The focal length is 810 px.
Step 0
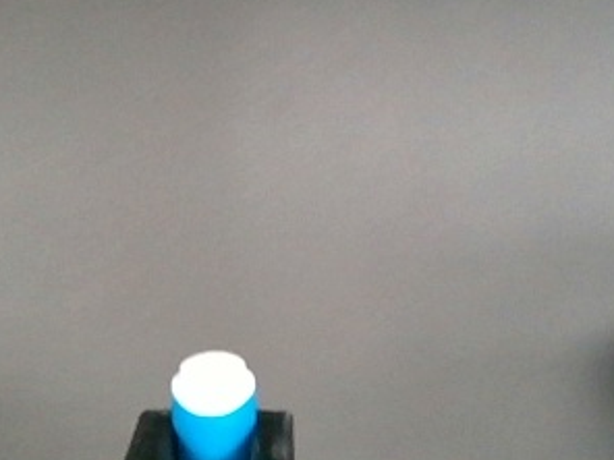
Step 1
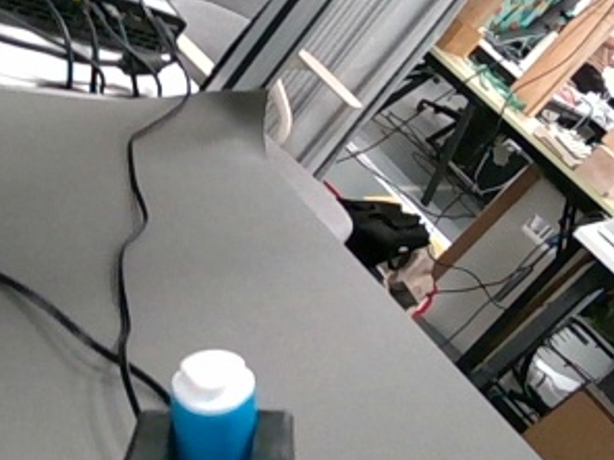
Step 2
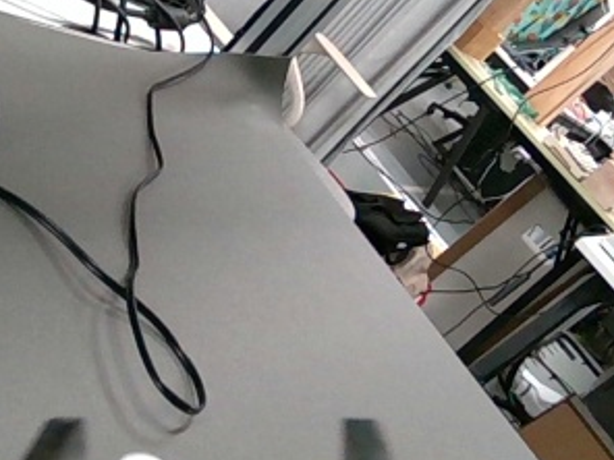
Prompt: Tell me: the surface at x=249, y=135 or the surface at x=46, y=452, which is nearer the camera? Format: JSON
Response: {"value": "surface at x=46, y=452"}

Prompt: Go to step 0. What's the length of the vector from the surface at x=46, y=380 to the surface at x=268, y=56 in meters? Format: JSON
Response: {"value_m": 0.164}

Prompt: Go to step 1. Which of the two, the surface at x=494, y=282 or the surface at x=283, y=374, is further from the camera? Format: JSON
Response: {"value": "surface at x=494, y=282"}

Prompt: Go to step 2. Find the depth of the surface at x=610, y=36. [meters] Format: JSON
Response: {"value_m": 2.561}

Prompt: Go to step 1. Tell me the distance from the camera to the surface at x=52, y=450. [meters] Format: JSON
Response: {"value_m": 0.361}

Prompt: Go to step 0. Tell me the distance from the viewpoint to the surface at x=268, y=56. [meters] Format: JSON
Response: {"value_m": 0.341}

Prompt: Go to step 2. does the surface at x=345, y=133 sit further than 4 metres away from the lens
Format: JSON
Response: {"value": false}

